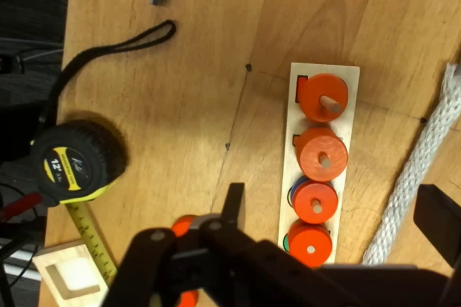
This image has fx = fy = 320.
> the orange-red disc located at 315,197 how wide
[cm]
I'd put it at 3.6 cm.
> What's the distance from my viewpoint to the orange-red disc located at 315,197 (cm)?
Maybe 25.1 cm.
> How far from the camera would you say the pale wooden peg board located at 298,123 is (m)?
Estimated at 0.262 m.
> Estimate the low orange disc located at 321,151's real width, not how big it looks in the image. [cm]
Approximately 3.6 cm.
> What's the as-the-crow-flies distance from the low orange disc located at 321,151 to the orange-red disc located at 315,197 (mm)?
Around 41 mm, point to point.
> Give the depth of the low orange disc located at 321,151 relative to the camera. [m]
Roughly 0.231 m.
